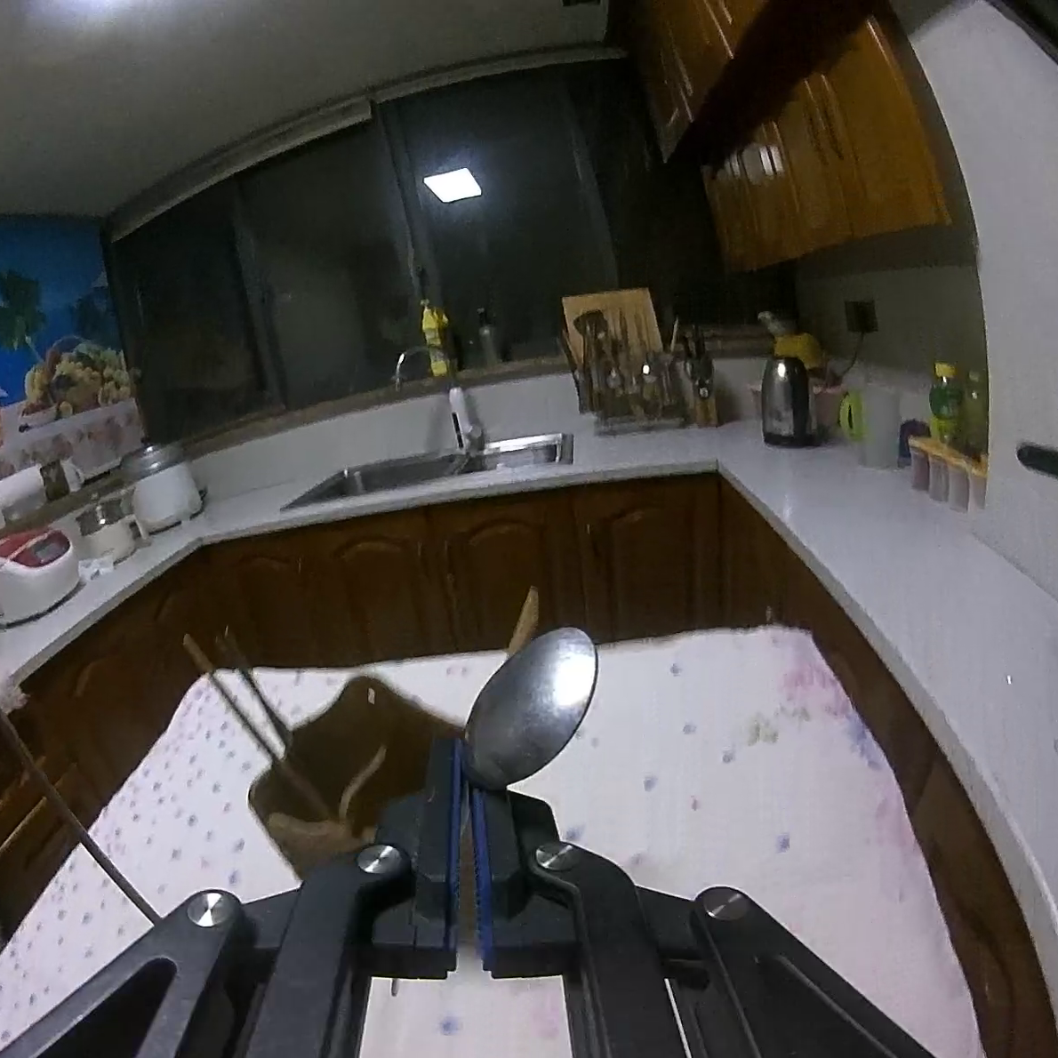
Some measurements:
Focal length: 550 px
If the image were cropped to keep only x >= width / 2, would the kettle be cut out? no
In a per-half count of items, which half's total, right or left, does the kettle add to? right
